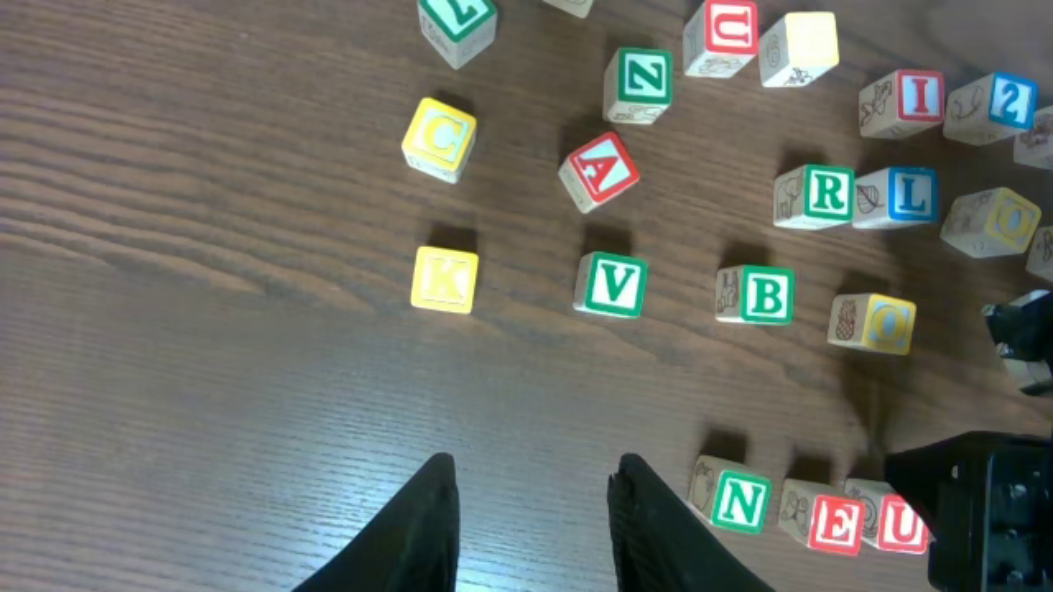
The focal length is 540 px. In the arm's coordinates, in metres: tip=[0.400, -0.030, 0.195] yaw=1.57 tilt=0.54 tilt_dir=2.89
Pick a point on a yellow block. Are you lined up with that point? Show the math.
Yellow block: pixel (448, 268)
Where the gripper would land: (475, 379)
Error right in the picture: about -0.016 m
Error up in the picture: about 0.058 m
Picture right, in the arm's axes = (cos(yaw), sin(yaw)) = (cos(1.57), sin(1.57)) = (0.001, 1.000)
Picture up, in the arm's axes = (-sin(yaw), cos(yaw)) = (-1.000, 0.001)
Move = error right * picture right + error up * picture up = -0.016 * (0.001, 1.000) + 0.058 * (-1.000, 0.001) = (-0.058, -0.016) m
Goal = tip + move = (0.400, -0.030) + (-0.058, -0.016) = (0.342, -0.046) m
Length of the move = sqrt((-0.058)^2 + (-0.016)^2) = 0.060 m
Lined up (within 0.02 m)? 0.060 >= 0.02, so no
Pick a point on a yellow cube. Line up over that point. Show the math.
Yellow cube: pixel (440, 137)
Where the gripper would land: (475, 379)
Error right in the picture: about -0.021 m
Error up in the picture: about 0.123 m
Picture right, in the arm's axes = (cos(yaw), sin(yaw)) = (cos(1.57), sin(1.57)) = (0.001, 1.000)
Picture up, in the arm's axes = (-sin(yaw), cos(yaw)) = (-1.000, 0.001)
Move = error right * picture right + error up * picture up = -0.021 * (0.001, 1.000) + 0.123 * (-1.000, 0.001) = (-0.123, -0.021) m
Goal = tip + move = (0.400, -0.030) + (-0.123, -0.021) = (0.277, -0.051) m
Length of the move = sqrt((-0.123)^2 + (-0.021)^2) = 0.125 m
Lined up to begin with (within 0.02 m)? 0.125 >= 0.02, so no
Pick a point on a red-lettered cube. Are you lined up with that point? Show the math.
Red-lettered cube: pixel (598, 171)
Where the gripper would land: (475, 379)
Error right in the picture: about 0.059 m
Error up in the picture: about 0.109 m
Picture right, in the arm's axes = (cos(yaw), sin(yaw)) = (cos(1.57), sin(1.57)) = (0.001, 1.000)
Picture up, in the arm's axes = (-sin(yaw), cos(yaw)) = (-1.000, 0.001)
Move = error right * picture right + error up * picture up = 0.059 * (0.001, 1.000) + 0.109 * (-1.000, 0.001) = (-0.109, 0.059) m
Goal = tip + move = (0.400, -0.030) + (-0.109, 0.059) = (0.291, 0.029) m
Length of the move = sqrt((-0.109)^2 + 0.059^2) = 0.124 m
Lined up (within 0.02 m)? 0.124 >= 0.02, so no
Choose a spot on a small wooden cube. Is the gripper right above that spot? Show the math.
Small wooden cube: pixel (992, 104)
Where the gripper would land: (475, 379)
Error right in the picture: about 0.293 m
Error up in the picture: about 0.160 m
Picture right, in the arm's axes = (cos(yaw), sin(yaw)) = (cos(1.57), sin(1.57)) = (0.001, 1.000)
Picture up, in the arm's axes = (-sin(yaw), cos(yaw)) = (-1.000, 0.001)
Move = error right * picture right + error up * picture up = 0.293 * (0.001, 1.000) + 0.160 * (-1.000, 0.001) = (-0.160, 0.293) m
Goal = tip + move = (0.400, -0.030) + (-0.160, 0.293) = (0.240, 0.263) m
Length of the move = sqrt((-0.160)^2 + 0.293^2) = 0.334 m
Lined up (within 0.02 m)? 0.334 >= 0.02, so no
